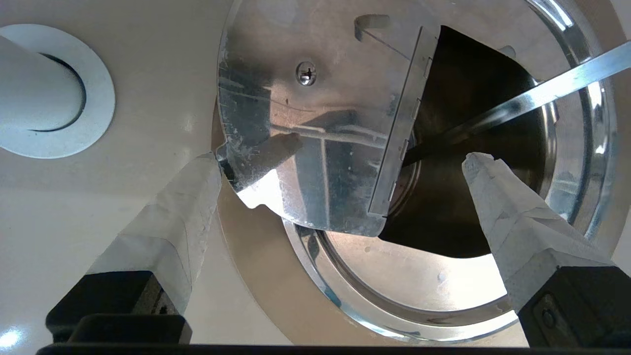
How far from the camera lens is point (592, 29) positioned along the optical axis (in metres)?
0.200

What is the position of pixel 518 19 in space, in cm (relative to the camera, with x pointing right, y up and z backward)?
(12.4, 9.9, -19.3)

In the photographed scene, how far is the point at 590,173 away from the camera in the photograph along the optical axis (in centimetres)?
21.3

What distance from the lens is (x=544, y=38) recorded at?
0.196m

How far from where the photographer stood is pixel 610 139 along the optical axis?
0.688ft

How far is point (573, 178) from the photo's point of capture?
214 millimetres

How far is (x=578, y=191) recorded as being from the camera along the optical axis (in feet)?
0.703

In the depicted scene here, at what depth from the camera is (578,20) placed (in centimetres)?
19.4

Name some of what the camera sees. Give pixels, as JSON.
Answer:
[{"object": "lid", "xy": [345, 160]}, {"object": "white pole flange", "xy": [54, 93]}]

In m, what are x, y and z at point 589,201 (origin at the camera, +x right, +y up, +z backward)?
(0.185, -0.013, -0.214)

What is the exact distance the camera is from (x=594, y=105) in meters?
0.207
